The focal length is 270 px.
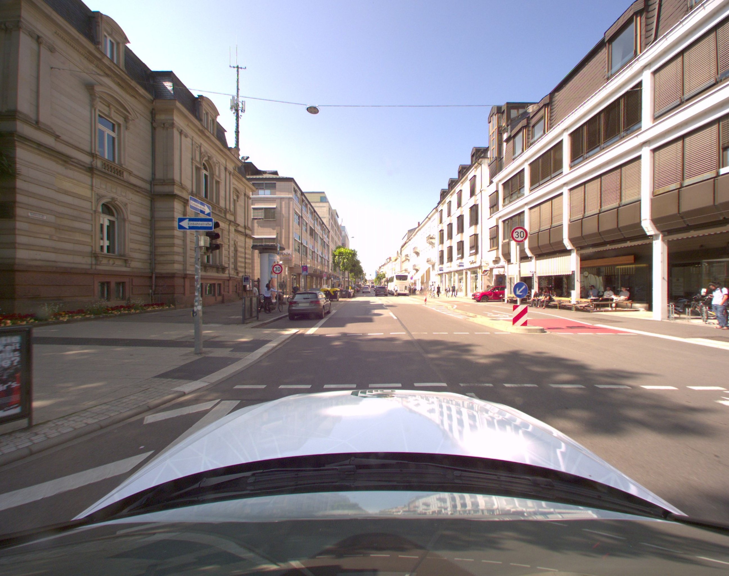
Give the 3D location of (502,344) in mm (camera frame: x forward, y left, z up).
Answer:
(7142, -3473, -1511)

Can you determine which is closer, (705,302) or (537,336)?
(537,336)

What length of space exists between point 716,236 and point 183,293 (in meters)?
27.1

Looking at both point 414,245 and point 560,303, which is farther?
point 414,245

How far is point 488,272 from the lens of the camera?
2815cm

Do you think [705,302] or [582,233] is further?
[582,233]

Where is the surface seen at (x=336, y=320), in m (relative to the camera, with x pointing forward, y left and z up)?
(13.04, 1.56, -1.59)

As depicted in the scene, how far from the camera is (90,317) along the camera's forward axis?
11.1 m

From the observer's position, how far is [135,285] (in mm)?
14907

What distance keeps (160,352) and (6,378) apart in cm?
354

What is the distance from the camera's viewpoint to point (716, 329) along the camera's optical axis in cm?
942

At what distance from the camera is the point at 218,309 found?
1679 cm

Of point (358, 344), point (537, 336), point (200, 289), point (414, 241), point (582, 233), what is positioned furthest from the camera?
point (414, 241)

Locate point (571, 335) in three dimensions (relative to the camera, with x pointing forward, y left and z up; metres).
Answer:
(8.71, -6.45, -1.54)

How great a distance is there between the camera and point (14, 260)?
9810mm

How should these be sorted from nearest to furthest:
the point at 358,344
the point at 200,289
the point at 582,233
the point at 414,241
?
the point at 358,344, the point at 582,233, the point at 200,289, the point at 414,241

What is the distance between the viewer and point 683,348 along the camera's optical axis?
6915mm

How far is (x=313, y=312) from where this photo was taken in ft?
43.6

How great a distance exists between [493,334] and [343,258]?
32.7m

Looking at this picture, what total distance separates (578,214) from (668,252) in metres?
4.40

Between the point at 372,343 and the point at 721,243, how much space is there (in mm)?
16118

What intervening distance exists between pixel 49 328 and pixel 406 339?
38.7 ft

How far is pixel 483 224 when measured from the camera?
2854 centimetres
